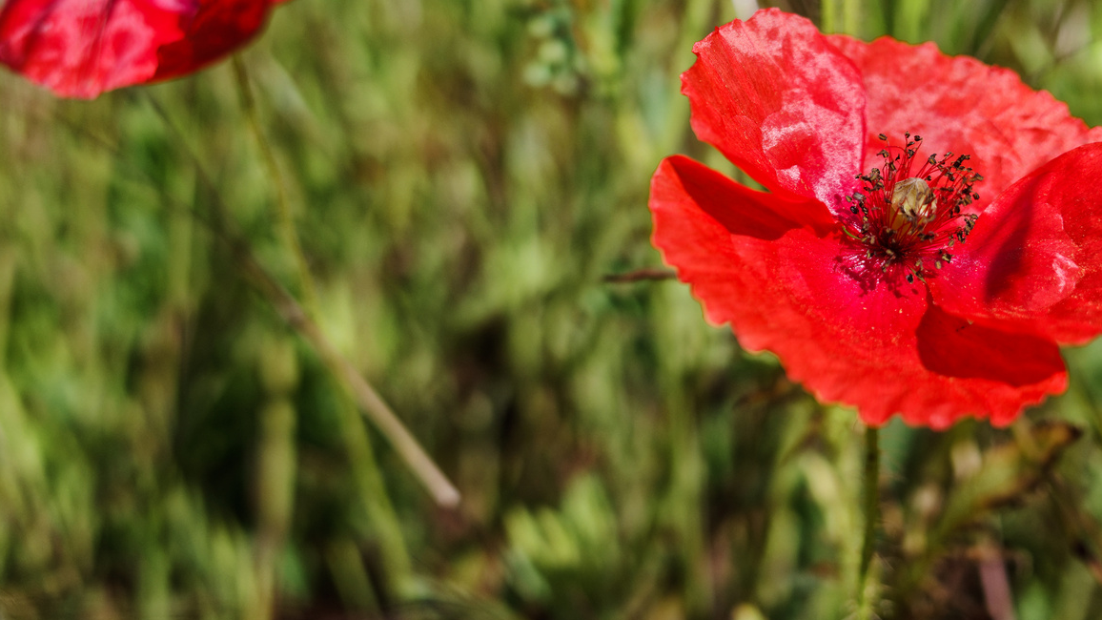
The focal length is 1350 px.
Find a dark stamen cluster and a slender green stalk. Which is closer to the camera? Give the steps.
Dark stamen cluster: pixel (908, 213), depth ~ 16.7 cm
Slender green stalk: pixel (313, 320), depth ~ 19.7 cm
Compare the depths: 16.7 < 19.7
Answer: dark stamen cluster
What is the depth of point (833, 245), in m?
0.166
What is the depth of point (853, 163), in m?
0.170
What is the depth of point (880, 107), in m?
0.168
